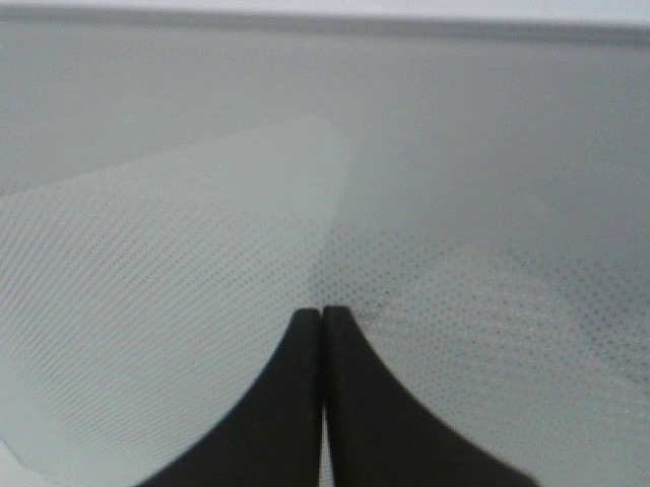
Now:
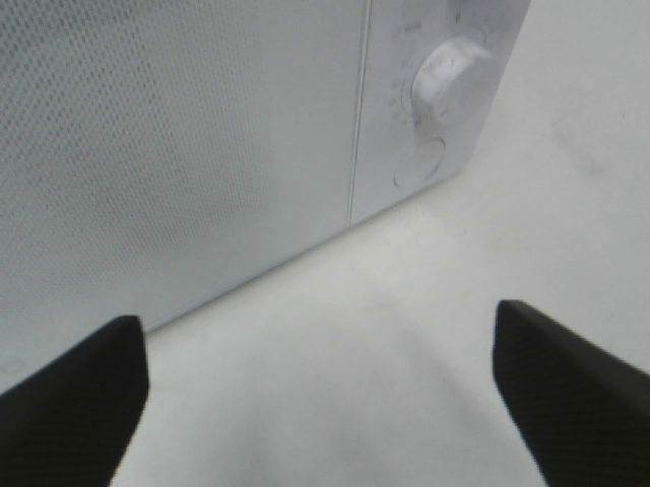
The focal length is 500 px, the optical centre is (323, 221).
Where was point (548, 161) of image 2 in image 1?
out of view
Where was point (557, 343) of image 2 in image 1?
on the gripper
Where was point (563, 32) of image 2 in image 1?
out of view
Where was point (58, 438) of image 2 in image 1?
on the gripper
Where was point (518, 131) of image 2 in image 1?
out of view
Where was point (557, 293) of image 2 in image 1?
out of view
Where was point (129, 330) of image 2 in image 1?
on the gripper
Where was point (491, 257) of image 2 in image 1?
out of view
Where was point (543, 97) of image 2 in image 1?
out of view
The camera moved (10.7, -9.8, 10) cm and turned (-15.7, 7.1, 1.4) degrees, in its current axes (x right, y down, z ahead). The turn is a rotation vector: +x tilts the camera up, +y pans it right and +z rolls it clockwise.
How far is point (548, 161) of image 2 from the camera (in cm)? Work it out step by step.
Match in image 1: out of view, so can't triangulate
Depth by eye ≈ 36.5 cm
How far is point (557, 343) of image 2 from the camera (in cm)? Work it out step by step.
Match in image 1: it moves with the camera, so can't triangulate
Depth by eye ≈ 9.6 cm
